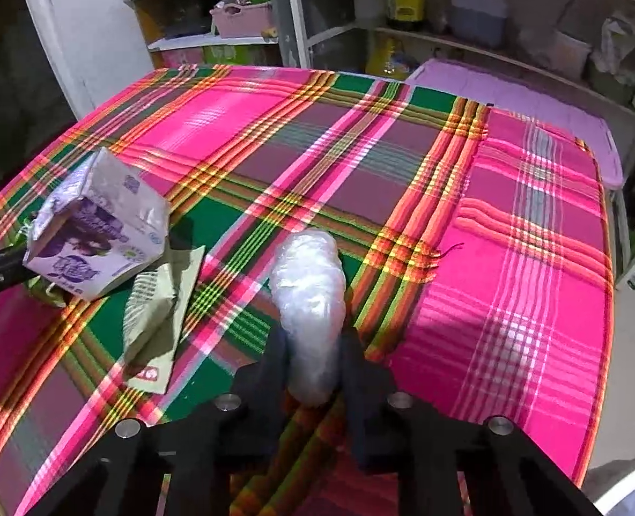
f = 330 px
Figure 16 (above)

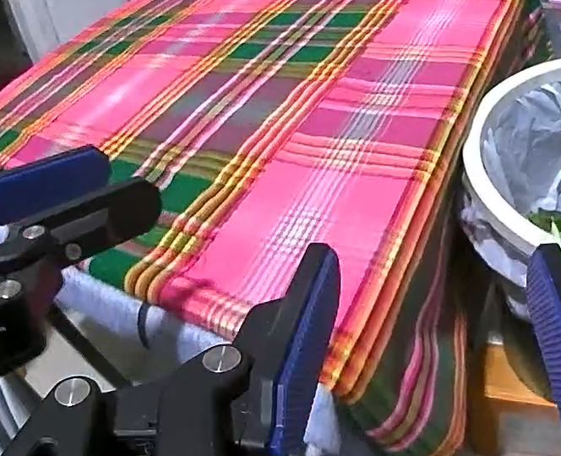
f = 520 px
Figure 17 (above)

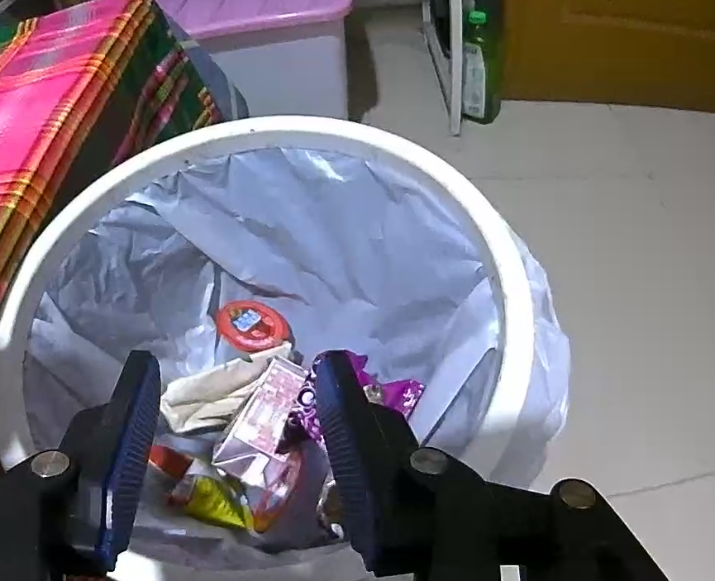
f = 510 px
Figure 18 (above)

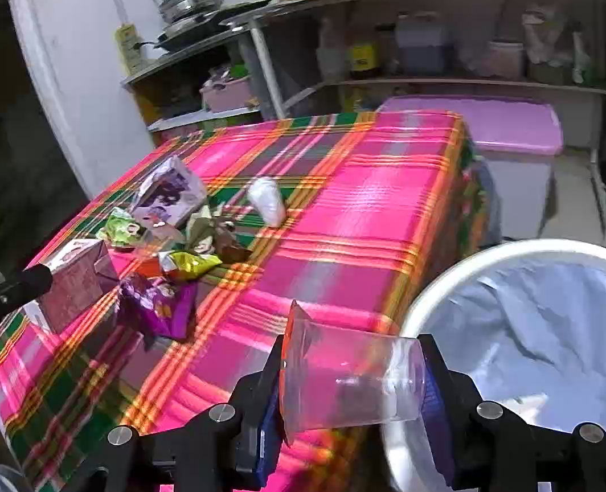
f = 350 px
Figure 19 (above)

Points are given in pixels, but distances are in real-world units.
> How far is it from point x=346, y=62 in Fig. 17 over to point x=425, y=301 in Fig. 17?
22.2 cm
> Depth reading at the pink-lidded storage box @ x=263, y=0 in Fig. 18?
77.4 cm
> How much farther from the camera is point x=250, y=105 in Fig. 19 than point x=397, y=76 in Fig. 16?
14.6 cm
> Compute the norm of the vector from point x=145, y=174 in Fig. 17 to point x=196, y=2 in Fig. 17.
39.1 cm
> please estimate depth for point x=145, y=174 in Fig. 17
37.8 cm
